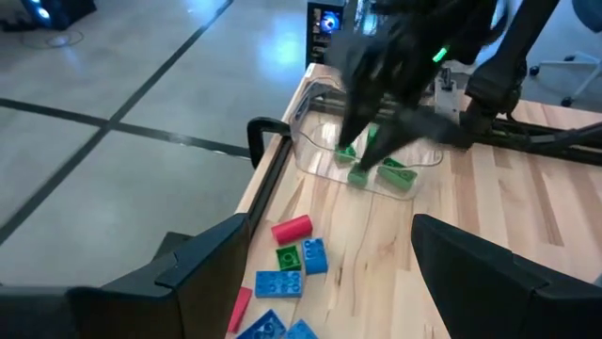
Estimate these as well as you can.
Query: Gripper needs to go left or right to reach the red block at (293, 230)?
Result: Left
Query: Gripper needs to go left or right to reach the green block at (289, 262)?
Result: Left
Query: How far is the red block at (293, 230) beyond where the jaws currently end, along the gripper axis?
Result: Around 31.3 centimetres
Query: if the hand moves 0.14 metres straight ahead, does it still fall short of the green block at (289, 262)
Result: Yes
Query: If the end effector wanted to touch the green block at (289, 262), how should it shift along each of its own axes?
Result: 3.2 centimetres left; 21.6 centimetres down; 27.1 centimetres forward
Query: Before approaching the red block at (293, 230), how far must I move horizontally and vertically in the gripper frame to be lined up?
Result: 2.7 centimetres left; 18.7 centimetres down
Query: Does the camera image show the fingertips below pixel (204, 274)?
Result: No
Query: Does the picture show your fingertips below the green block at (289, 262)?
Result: No
